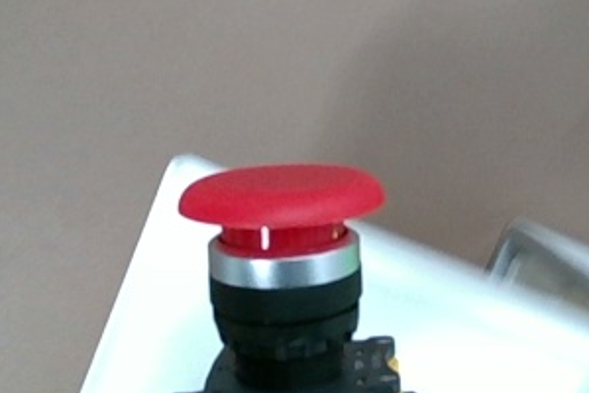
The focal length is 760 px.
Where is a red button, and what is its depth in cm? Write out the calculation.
Pixel: (281, 209)
Edges: (183, 215), (379, 205)
Apparent size = √((379 - 183)² + (215 - 205)²) = 196 px
Real size ≈ 3.9 cm
Depth = focal length · real size / apparent size = 760 · 3.9 / 196 = 15.1 cm
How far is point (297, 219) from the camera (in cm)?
14.3
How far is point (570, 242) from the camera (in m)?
0.434
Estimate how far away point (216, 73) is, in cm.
42.0
